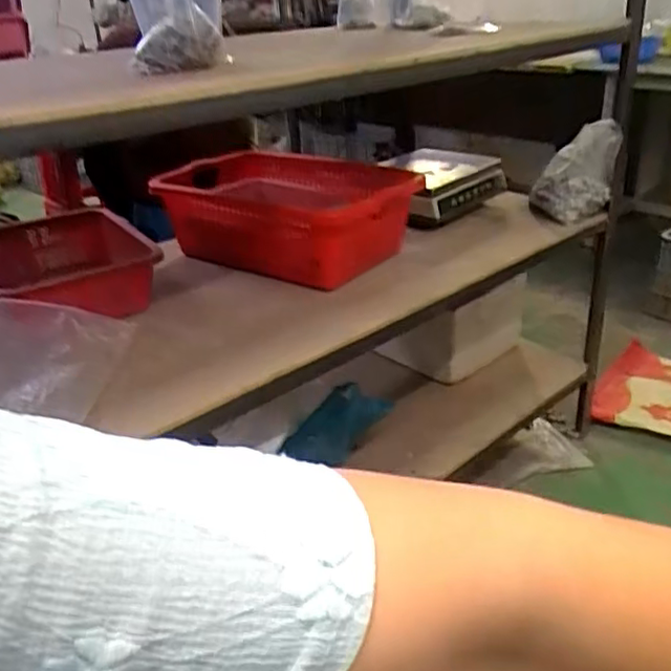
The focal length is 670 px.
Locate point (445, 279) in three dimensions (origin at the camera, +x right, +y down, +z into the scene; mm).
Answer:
(189, -97, 1158)

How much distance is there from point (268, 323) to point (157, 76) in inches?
15.78

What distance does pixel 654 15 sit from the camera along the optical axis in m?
2.453

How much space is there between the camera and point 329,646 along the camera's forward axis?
0.581 feet

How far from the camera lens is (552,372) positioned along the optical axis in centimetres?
157.6

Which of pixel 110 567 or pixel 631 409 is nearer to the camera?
pixel 110 567

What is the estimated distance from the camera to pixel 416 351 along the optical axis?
140.5 centimetres

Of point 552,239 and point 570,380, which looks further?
point 570,380

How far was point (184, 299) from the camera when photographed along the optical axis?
3.759ft

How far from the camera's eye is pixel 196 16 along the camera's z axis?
0.909m

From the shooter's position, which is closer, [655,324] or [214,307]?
[214,307]

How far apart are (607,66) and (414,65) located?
1.787m

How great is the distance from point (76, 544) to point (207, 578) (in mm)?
33

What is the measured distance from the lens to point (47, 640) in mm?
156

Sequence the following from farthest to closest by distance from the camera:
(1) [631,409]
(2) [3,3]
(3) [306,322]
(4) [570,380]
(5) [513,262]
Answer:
1. (2) [3,3]
2. (1) [631,409]
3. (4) [570,380]
4. (5) [513,262]
5. (3) [306,322]

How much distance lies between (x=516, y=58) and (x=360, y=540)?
102.8cm

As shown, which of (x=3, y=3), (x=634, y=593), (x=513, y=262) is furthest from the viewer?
(x=3, y=3)

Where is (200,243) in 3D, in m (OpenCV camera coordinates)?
(-0.265, -0.181, 1.324)

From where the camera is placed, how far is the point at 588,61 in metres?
2.316

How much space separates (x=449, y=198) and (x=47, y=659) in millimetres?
1243

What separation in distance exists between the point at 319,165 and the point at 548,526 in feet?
3.916

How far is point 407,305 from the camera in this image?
1056mm

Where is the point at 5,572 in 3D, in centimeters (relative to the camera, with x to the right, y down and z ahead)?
(-7.5, 5.4, 15.2)
